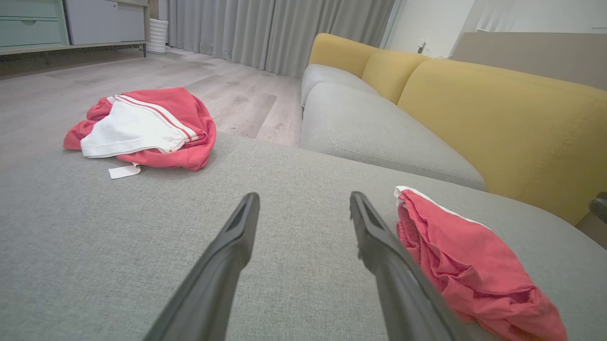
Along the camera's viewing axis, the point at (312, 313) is 19.6 cm out.
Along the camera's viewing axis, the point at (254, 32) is 321.5 cm out.
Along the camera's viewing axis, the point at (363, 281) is 23.1 cm out.
